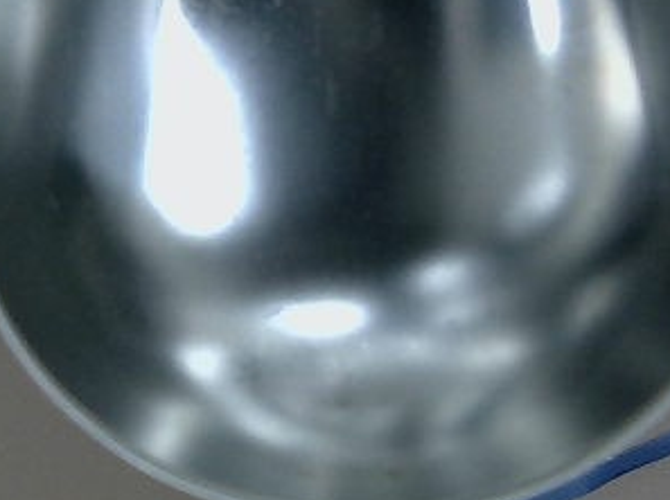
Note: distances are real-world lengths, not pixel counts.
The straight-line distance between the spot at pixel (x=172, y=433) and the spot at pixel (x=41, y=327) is 2 centimetres.
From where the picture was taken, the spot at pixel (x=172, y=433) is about 11 centimetres away.
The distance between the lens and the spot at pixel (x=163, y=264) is 12 centimetres.
